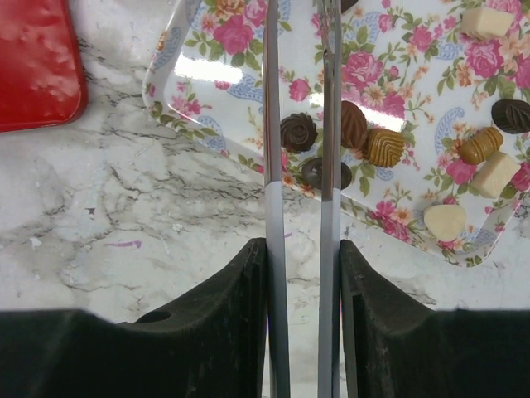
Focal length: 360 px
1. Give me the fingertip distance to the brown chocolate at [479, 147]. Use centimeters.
19.3
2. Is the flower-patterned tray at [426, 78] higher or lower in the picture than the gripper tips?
higher
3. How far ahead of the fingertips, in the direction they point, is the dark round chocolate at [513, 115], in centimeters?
14.5
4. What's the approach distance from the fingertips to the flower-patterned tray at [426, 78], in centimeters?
16.5
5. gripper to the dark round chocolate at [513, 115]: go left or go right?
right
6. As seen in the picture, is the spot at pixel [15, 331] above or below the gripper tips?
below
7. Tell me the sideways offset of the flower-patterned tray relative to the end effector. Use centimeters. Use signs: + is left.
-8.8
